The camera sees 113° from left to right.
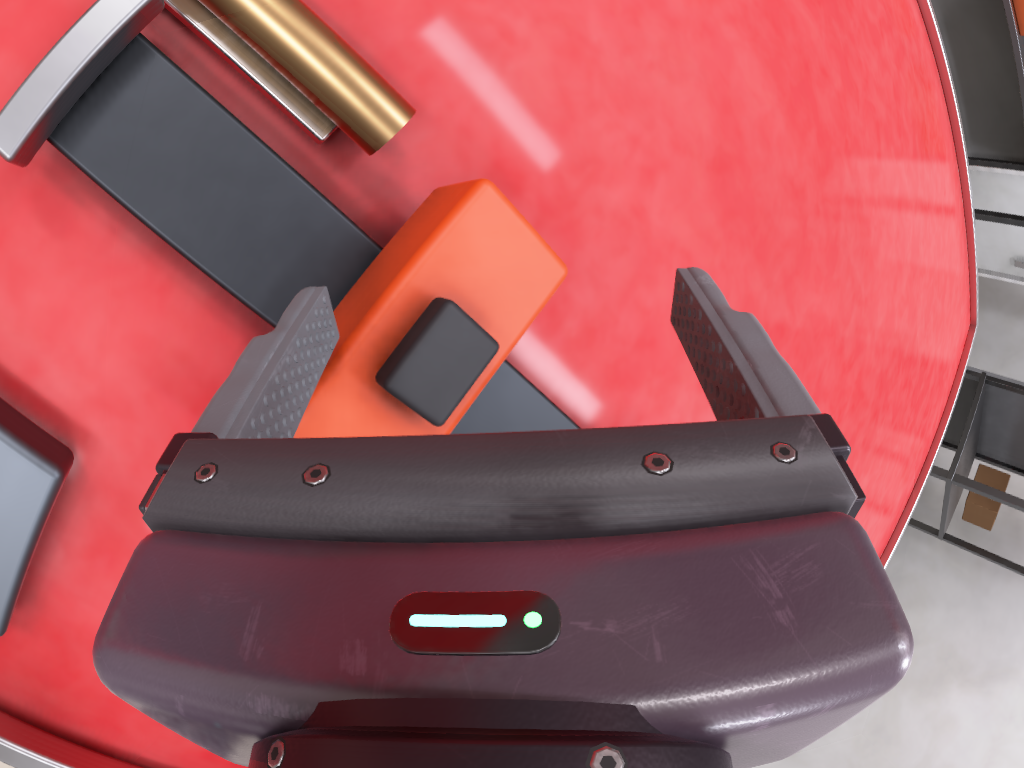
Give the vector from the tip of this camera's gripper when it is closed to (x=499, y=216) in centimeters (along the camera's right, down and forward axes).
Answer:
(-0.1, -4.0, 3.5)

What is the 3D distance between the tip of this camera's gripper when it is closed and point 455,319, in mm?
27

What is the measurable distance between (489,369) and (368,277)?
0.065 m

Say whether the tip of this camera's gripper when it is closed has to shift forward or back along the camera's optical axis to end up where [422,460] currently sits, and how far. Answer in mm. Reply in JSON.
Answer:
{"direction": "back", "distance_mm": 87}

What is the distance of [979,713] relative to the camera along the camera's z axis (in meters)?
1.520

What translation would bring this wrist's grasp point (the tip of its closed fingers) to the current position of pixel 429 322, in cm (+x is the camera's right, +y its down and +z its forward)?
(-2.6, 0.5, 1.8)

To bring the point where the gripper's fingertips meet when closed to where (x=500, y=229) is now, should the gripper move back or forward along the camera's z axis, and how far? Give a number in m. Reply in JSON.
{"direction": "forward", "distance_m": 0.037}

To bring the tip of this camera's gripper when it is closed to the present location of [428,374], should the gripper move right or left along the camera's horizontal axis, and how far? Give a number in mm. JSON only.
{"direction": "left", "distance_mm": 26}

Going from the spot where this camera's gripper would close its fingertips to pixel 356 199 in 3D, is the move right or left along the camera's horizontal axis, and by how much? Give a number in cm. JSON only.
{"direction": "left", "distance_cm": 7.3}

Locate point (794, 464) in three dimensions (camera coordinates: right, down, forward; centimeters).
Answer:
(4.2, 1.2, 6.9)

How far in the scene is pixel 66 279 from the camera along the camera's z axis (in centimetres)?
17.0

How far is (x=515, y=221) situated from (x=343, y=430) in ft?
0.348

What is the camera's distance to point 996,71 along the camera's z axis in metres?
1.195

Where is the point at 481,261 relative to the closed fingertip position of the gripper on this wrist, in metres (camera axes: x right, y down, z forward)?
(-0.008, -0.021, 0.037)

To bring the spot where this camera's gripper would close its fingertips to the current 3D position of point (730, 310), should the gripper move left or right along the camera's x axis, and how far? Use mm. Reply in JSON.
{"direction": "right", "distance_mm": 62}

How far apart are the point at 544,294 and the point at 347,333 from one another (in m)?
0.084

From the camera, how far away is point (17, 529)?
0.502 feet

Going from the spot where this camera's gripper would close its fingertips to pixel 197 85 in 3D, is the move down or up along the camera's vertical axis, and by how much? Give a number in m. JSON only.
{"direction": "up", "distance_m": 0.098}

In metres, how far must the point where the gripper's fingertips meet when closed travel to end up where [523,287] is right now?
0.052

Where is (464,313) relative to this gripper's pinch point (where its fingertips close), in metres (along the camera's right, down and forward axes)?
(-0.014, 0.001, 0.023)
